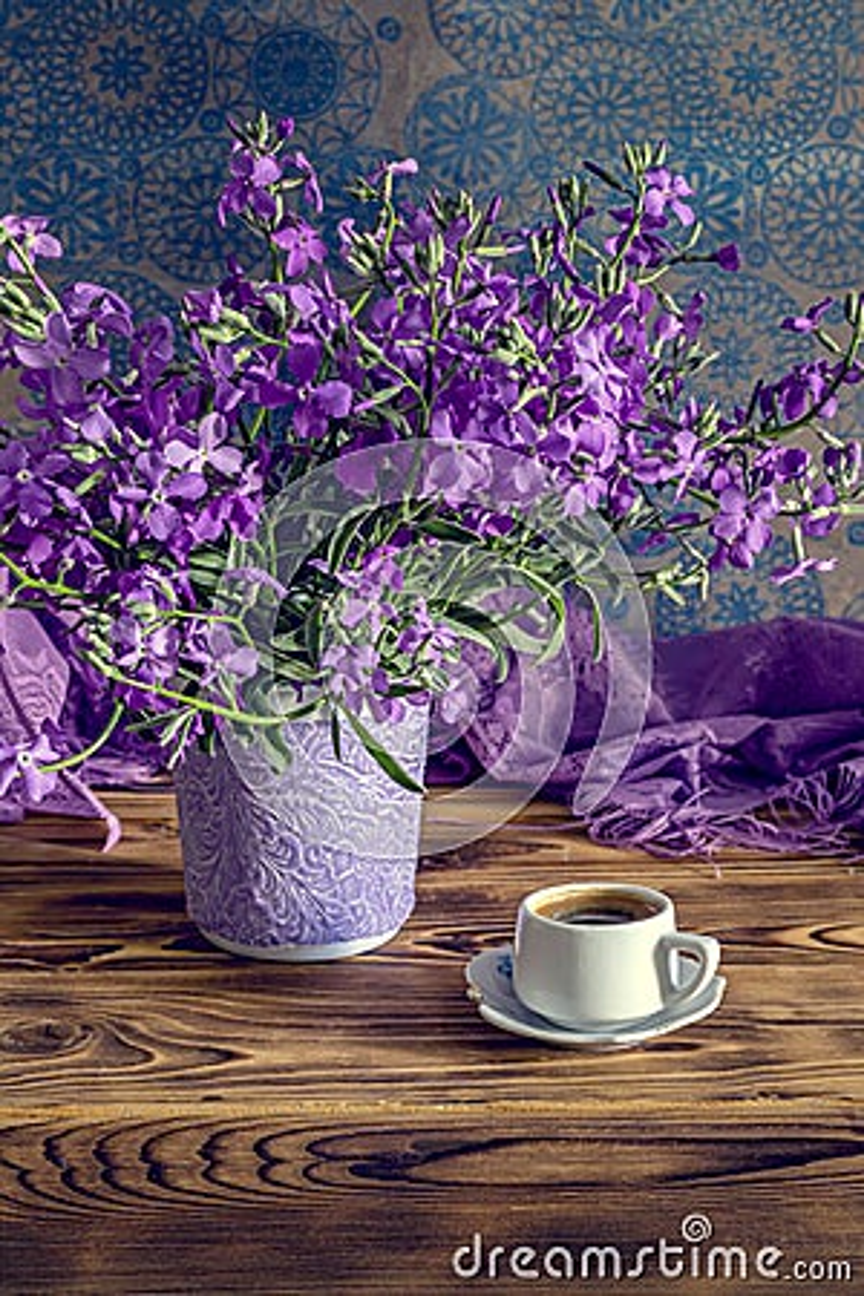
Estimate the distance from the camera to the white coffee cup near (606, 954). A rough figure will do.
About 4 feet from the camera.

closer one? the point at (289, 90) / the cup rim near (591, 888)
The cup rim near (591, 888) is the nearer one.

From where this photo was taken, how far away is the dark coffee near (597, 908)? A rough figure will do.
Around 4 feet.

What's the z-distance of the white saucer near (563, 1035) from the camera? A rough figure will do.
Looks like 4 feet.

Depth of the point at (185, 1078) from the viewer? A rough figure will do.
It's roughly 4 feet from the lens.

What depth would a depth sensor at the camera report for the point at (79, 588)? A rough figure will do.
I'd estimate 4 feet.

